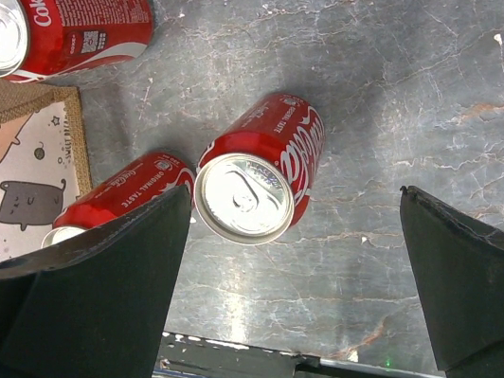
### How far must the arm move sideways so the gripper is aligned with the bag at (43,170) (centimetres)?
Left by 20.2cm.

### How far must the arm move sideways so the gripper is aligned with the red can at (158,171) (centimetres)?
Left by 10.5cm.

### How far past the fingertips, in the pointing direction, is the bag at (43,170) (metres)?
Around 0.096m.

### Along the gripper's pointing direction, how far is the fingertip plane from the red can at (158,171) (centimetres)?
Around 8.9cm.

